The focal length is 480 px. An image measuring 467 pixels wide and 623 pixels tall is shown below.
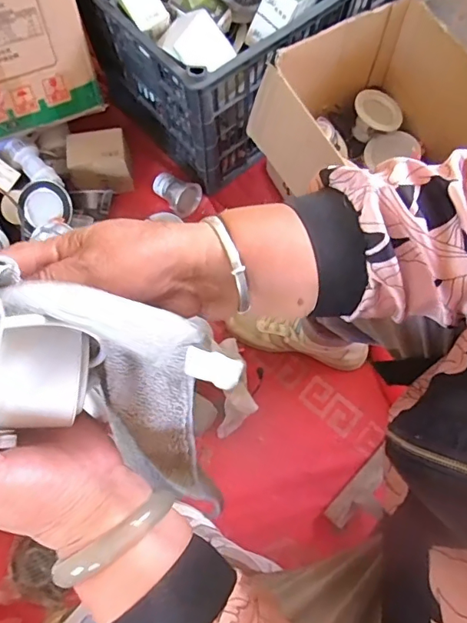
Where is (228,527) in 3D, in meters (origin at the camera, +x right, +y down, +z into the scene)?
(-0.008, 0.331, 0.744)

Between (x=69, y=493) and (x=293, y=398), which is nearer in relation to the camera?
(x=69, y=493)

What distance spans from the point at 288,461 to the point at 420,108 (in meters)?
0.669

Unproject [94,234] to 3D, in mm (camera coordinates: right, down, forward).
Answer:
(-77, -43, 268)

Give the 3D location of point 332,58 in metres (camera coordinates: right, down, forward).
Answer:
(0.163, -0.414, 0.792)

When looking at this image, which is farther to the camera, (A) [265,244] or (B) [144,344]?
(A) [265,244]

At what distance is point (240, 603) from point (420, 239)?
8.94 inches

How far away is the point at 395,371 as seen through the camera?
45.0 centimetres

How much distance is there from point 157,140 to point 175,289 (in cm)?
82.7

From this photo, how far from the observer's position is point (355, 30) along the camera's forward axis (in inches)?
29.89

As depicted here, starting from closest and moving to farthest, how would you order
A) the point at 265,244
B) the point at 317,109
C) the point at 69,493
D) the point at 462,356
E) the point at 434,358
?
the point at 69,493 < the point at 265,244 < the point at 462,356 < the point at 434,358 < the point at 317,109

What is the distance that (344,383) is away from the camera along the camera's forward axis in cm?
81.2

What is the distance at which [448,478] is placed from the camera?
0.261 meters

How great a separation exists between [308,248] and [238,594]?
0.645 ft

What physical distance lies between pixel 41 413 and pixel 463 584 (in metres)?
0.229

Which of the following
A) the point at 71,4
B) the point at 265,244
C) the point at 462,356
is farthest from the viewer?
the point at 71,4

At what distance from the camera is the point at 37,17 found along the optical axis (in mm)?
713

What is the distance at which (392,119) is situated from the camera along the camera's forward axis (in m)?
0.920

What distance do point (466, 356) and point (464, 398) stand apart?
42 mm

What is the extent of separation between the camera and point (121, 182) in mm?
918

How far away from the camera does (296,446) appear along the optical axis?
790mm

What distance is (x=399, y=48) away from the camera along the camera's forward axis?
82.8 cm

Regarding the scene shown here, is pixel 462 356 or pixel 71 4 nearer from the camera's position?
pixel 462 356
